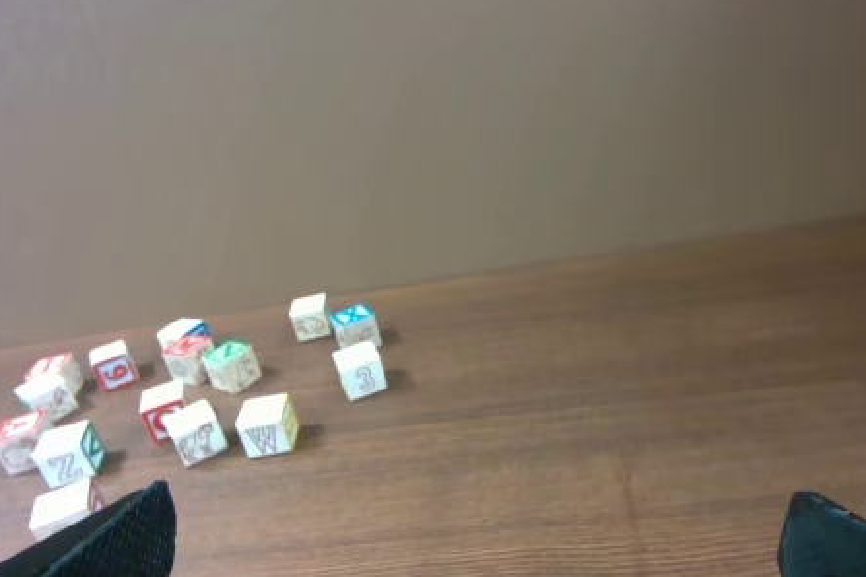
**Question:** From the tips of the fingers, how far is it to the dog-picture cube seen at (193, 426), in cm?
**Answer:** roughly 37.8 cm

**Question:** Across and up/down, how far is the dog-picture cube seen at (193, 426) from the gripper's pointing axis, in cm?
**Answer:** left by 19.1 cm; down by 18.5 cm

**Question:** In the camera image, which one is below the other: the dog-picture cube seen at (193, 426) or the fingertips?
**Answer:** the fingertips

